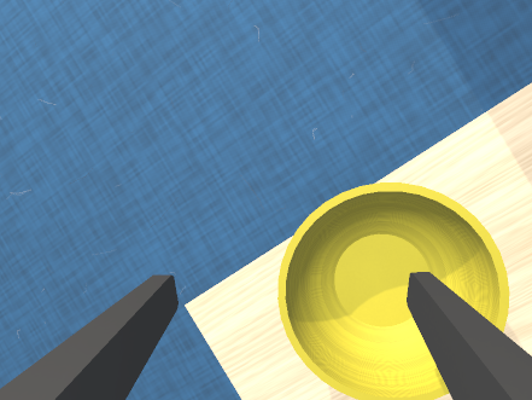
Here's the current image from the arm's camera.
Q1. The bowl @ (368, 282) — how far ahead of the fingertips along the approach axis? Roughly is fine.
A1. Approximately 4 centimeters

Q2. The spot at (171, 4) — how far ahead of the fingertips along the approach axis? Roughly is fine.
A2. Approximately 9 centimeters

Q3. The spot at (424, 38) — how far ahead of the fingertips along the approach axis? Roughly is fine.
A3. Approximately 7 centimeters

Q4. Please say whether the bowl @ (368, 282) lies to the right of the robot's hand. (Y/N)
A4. Y

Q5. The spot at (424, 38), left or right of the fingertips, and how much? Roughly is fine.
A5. 6 centimeters right

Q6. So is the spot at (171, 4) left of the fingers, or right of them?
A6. Left

